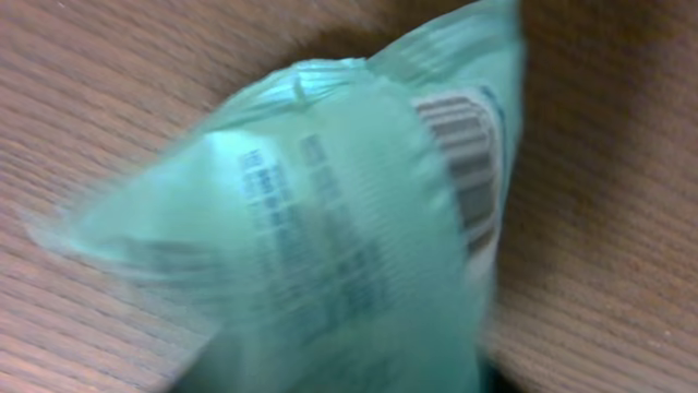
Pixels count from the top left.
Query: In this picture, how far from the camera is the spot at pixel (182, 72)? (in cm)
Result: About 8.3 centimeters
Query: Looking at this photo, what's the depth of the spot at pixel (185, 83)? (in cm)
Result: About 8.3 centimeters
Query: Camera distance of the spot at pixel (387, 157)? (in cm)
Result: About 6.6 centimeters
